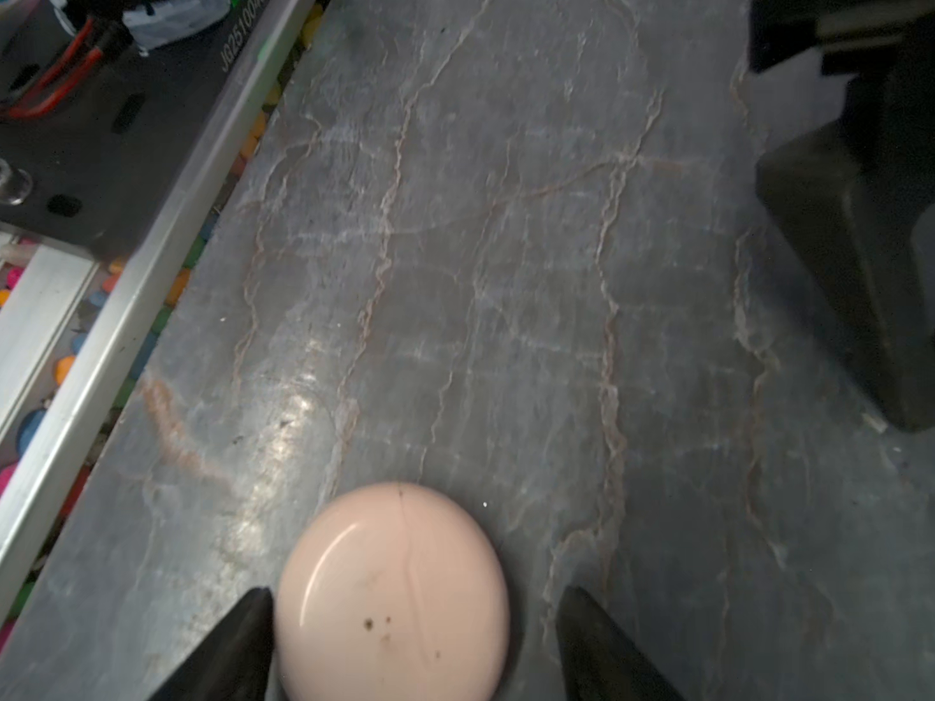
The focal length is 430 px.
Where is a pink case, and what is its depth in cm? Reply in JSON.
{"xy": [394, 622], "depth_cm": 8.4}
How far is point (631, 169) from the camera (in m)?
0.136
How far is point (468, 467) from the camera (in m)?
0.111
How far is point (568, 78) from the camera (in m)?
0.147
